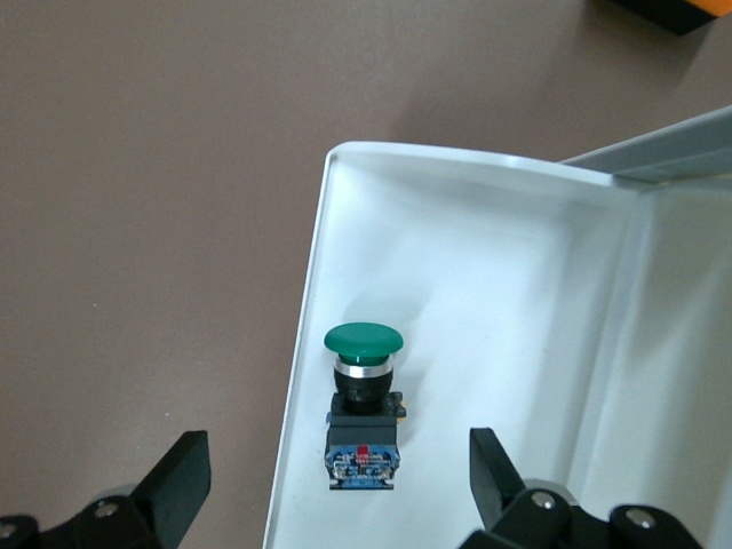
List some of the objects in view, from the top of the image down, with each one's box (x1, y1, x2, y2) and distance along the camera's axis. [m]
1. white plastic bin: [264, 143, 732, 549], 0.239 m
2. green push button switch: [325, 323, 404, 366], 0.213 m

